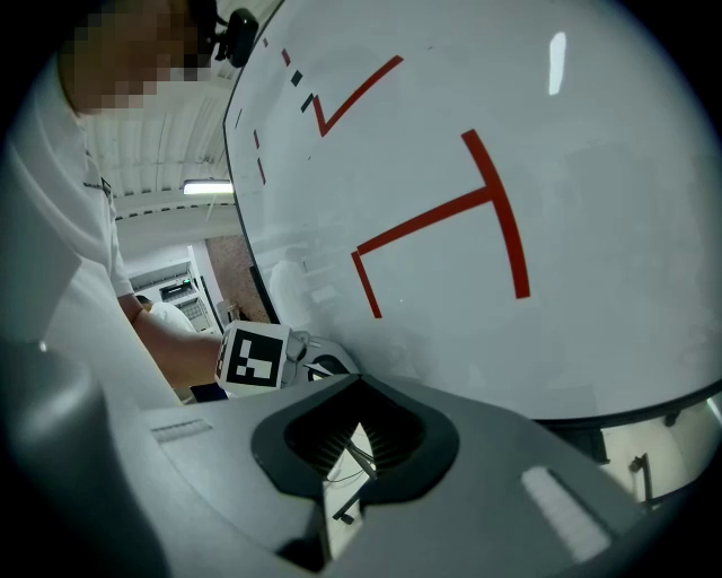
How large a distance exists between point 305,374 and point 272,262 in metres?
0.248

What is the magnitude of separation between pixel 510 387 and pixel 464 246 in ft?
0.460

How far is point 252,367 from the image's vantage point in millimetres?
142

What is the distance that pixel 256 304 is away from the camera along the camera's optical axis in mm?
3268

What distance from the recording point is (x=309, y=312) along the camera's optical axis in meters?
0.304

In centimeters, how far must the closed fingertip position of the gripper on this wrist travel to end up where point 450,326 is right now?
9.5

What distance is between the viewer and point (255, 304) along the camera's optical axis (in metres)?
3.286

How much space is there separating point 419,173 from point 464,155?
36 mm

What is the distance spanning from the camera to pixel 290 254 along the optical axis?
280mm

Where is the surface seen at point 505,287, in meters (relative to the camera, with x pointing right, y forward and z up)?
(0.105, 0.103, 0.000)

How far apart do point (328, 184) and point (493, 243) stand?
0.570 ft

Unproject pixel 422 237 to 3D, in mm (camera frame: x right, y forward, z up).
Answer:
(49, 134, 41)

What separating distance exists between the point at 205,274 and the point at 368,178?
5.289m

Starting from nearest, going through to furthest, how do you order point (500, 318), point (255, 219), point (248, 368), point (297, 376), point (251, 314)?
point (500, 318)
point (248, 368)
point (297, 376)
point (255, 219)
point (251, 314)

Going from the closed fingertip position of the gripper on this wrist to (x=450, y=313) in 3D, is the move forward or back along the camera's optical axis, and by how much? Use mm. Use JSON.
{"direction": "forward", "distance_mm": 32}

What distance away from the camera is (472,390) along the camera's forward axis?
0.145 metres

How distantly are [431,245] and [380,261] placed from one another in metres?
0.054

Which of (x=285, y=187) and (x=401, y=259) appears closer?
(x=401, y=259)

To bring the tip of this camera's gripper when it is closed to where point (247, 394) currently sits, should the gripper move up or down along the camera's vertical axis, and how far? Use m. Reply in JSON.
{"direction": "down", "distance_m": 0.051}

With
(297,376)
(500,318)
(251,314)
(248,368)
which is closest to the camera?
(500,318)

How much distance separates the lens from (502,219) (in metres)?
0.092

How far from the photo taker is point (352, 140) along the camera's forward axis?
0.138 m

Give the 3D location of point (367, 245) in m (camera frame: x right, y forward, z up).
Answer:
(0.005, 0.172, 0.043)

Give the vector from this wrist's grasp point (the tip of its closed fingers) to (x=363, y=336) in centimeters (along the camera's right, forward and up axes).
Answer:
(0.9, 12.0, -1.4)

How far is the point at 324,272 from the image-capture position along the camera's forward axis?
9.23 inches

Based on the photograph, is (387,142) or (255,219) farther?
(255,219)

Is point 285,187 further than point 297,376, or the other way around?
point 285,187
